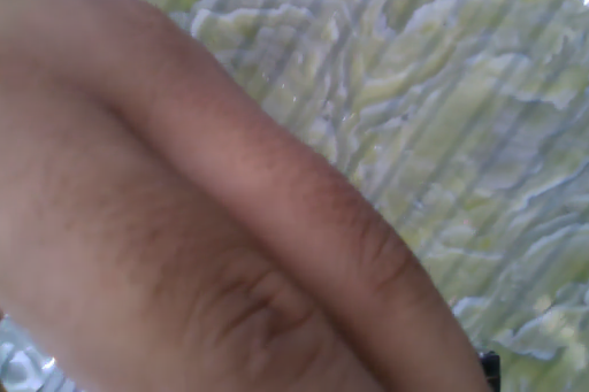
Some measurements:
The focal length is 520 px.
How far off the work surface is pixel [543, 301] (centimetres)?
Roughly 0 centimeters.
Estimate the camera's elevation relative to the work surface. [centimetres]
Roughly 54 centimeters.
